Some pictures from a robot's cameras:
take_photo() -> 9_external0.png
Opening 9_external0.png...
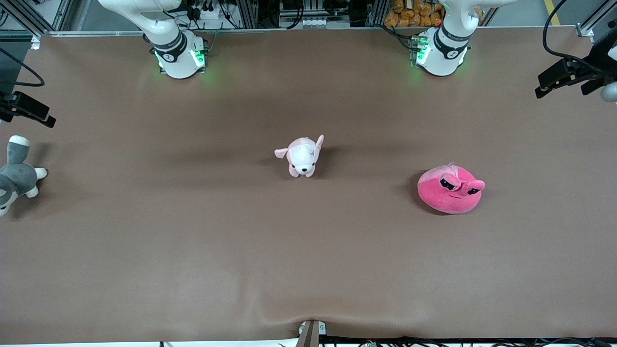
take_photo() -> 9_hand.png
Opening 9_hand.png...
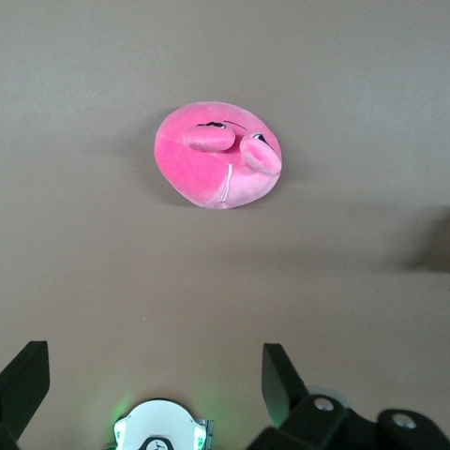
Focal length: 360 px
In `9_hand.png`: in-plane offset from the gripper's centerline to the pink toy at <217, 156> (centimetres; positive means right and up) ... (5.9, 12.8)
